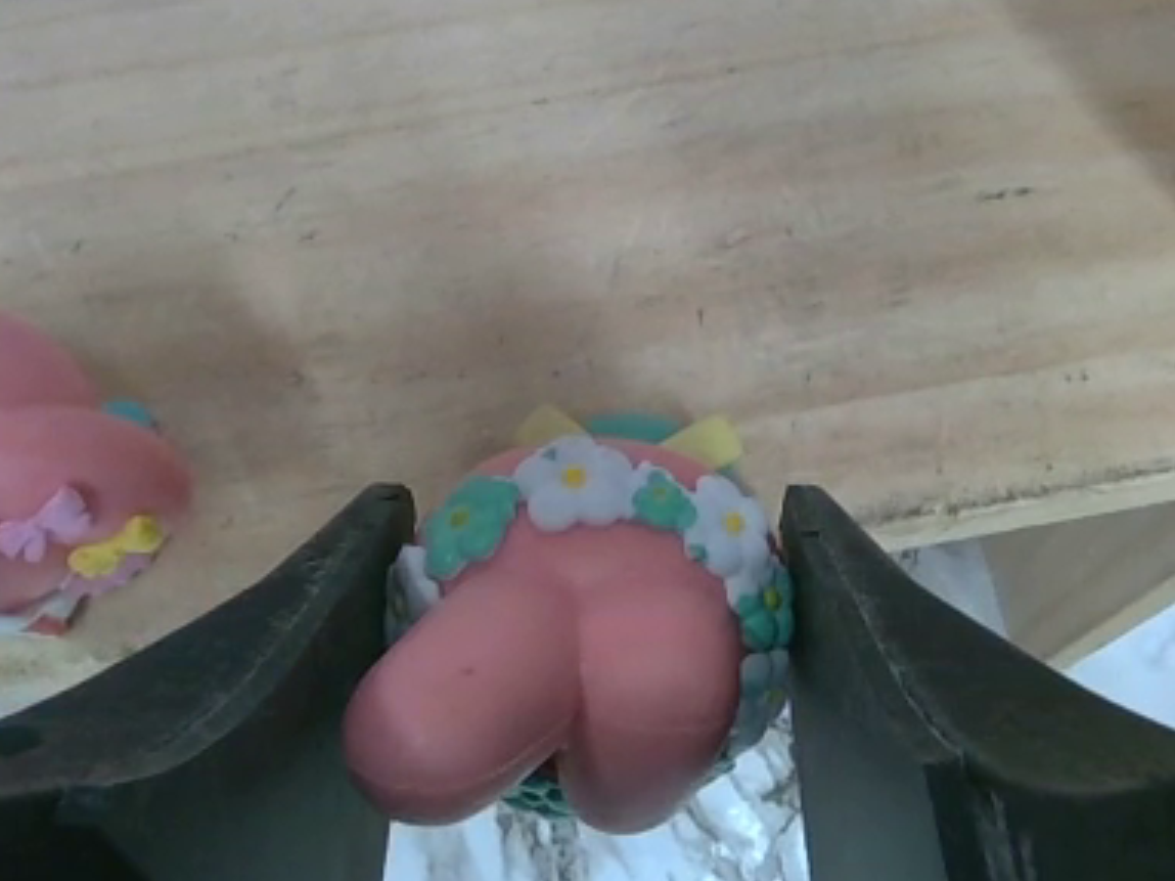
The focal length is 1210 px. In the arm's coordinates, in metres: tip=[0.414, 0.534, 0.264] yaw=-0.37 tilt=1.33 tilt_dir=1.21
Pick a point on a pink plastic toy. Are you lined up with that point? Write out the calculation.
Pink plastic toy: pixel (590, 606)
Going straight down, the gripper lands at: (600, 512)
Offset right in the picture ≈ 0.000 m
Offset up in the picture ≈ -0.020 m
Picture right, in the arm's axes = (cos(yaw), sin(yaw)) = (cos(-0.37), sin(-0.37)) = (0.932, -0.362)
Picture up, in the arm's axes = (-sin(yaw), cos(yaw)) = (0.362, 0.932)
Move = offset right × picture right + offset up × picture up = 0.000 × (0.932, -0.362) + (-0.020) × (0.362, 0.932) = (-0.007, -0.019) m
Target = tip + move = (0.414, 0.534) + (-0.007, -0.019) = (0.407, 0.515) m
Distance to move = √((-0.007)² + (-0.019)²) = 0.02025 m
Lined up (within 0.02 m)? 0.02025 ≥ 0.02, so no
